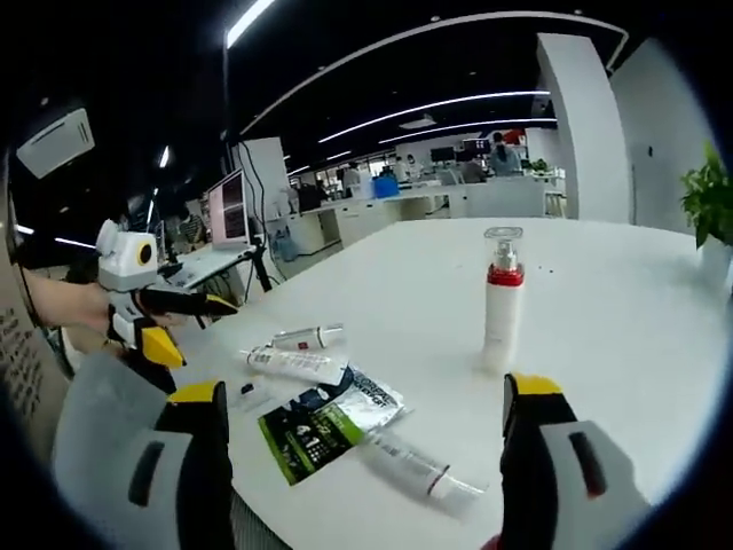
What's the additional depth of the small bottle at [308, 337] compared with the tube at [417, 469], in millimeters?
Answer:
The small bottle at [308, 337] is farther by 229 mm.
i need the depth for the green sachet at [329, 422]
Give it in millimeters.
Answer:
The green sachet at [329, 422] sits about 229 mm away.
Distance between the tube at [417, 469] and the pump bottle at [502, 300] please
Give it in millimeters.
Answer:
Estimated: 171 mm.
